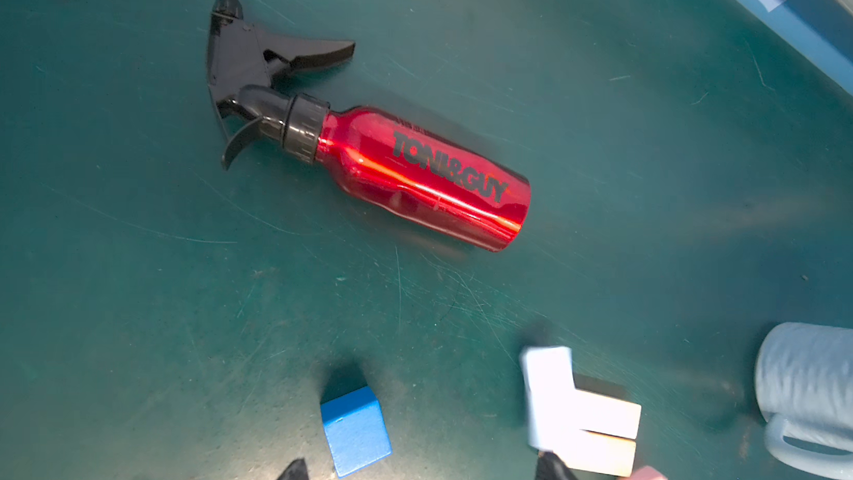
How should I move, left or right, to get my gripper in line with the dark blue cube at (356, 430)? Pretty sure it's left.
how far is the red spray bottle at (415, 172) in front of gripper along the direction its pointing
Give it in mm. Still 118 mm.
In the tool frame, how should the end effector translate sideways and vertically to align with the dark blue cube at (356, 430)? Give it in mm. It's 32 mm left and 63 mm down in the gripper's frame.
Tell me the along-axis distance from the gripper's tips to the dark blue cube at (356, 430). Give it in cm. I'd say 6.6 cm.
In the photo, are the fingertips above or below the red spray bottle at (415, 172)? The fingertips appear below the red spray bottle at (415, 172) in the photo.
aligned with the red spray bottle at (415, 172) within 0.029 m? Nope
